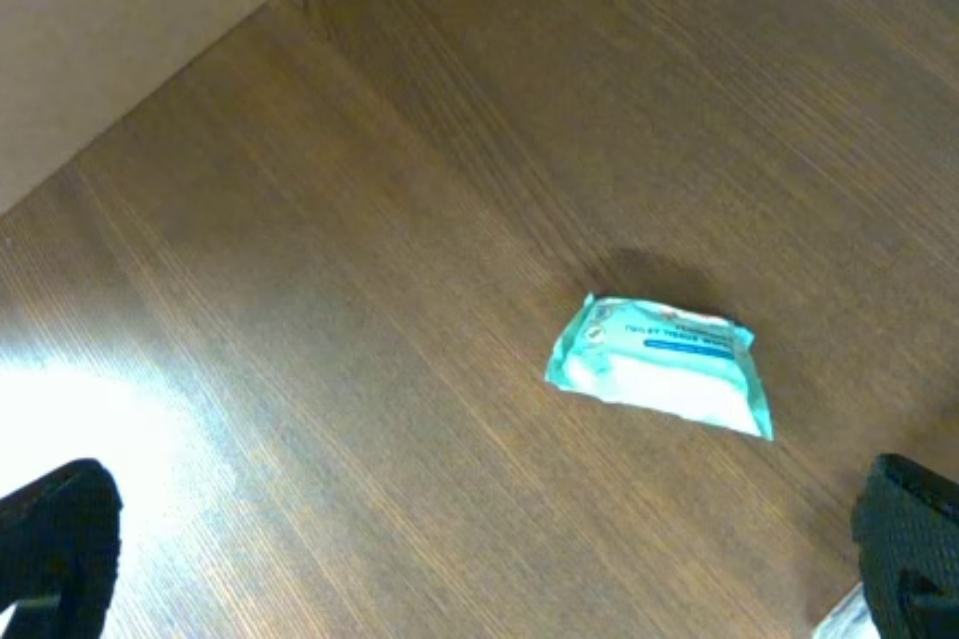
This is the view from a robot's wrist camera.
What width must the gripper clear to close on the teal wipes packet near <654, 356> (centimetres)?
About 6 cm, judging by the image.
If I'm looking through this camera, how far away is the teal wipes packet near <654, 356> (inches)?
Roughly 15 in from the viewpoint.
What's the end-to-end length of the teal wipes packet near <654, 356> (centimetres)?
About 11 cm, I think.
